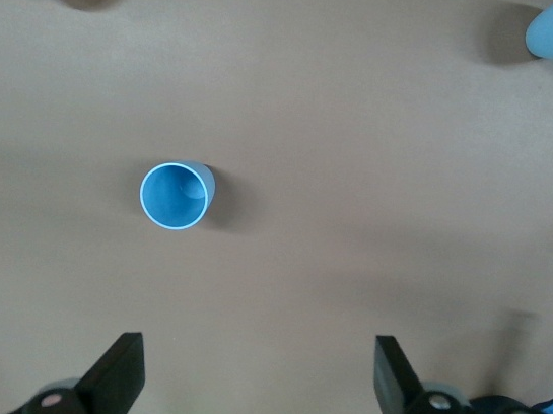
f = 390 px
Query: How wide is the blue cup seen at (177, 190) where the fingers would close on it?
A: 52 mm B: 83 mm C: 131 mm
Result: B
Query: What's the depth of the blue cup seen at (177, 190) in this frame?
A: 767 mm B: 534 mm
Result: B
